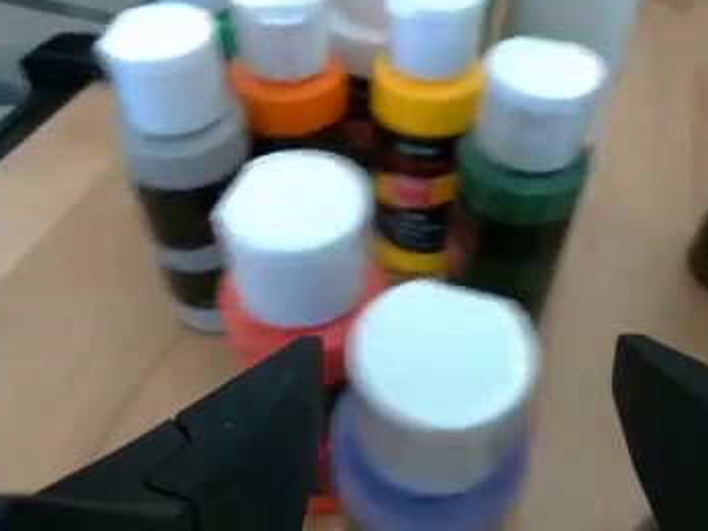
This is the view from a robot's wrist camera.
Is the point at (x=504, y=82) farther from the camera than the point at (x=307, y=88), or is it the other way around? the point at (x=307, y=88)
Of the point at (x=466, y=344) and the point at (x=666, y=246), which sits deeper in the scene? the point at (x=666, y=246)
Estimate the camera's range to the point at (x=611, y=213). Roughly is fine. 26 cm
If I drew a straight line from the point at (x=504, y=82) to the point at (x=147, y=291), how long would it be? Roughly is fine. 15 cm
Estimate the camera's range to the point at (x=147, y=291). Roughly is fine. 24 cm
